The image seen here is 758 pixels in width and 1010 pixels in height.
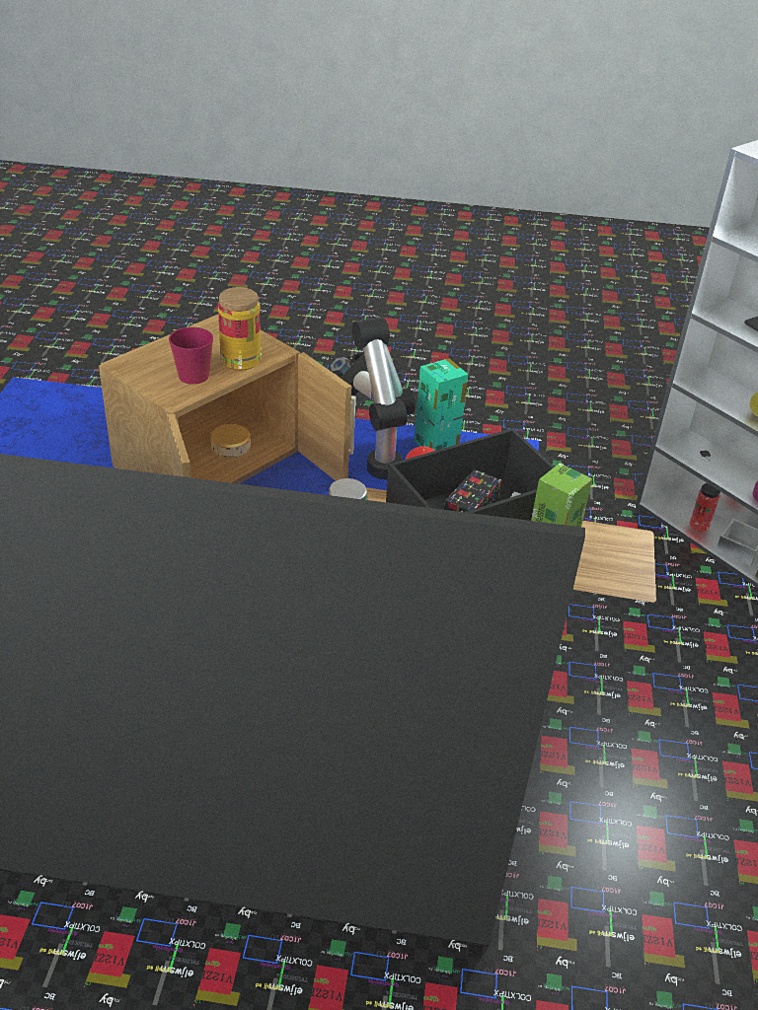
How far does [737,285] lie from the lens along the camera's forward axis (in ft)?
9.328

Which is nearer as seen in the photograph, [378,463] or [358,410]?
[378,463]

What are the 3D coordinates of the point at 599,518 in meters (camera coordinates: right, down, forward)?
(0.674, 0.041, 3.184)

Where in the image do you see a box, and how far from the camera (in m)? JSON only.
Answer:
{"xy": [440, 404], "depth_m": 2.214}

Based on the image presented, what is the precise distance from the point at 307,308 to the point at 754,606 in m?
2.073

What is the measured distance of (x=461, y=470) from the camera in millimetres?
2179

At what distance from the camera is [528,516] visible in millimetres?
2060

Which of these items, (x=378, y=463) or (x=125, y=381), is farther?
(x=378, y=463)

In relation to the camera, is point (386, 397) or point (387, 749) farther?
point (386, 397)

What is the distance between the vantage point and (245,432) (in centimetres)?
225.2

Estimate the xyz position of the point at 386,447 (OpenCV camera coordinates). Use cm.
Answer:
(1.6, -12.1, 218.9)

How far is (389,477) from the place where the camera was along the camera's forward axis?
208.6 cm

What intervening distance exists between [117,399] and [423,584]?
2.848 ft

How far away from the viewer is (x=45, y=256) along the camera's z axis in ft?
14.186

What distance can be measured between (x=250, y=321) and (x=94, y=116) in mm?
3425

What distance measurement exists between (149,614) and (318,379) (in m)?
0.683

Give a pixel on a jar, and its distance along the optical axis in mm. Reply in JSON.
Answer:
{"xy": [239, 328], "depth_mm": 2006}

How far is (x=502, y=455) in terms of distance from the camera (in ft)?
7.267

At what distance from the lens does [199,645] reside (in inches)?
65.31
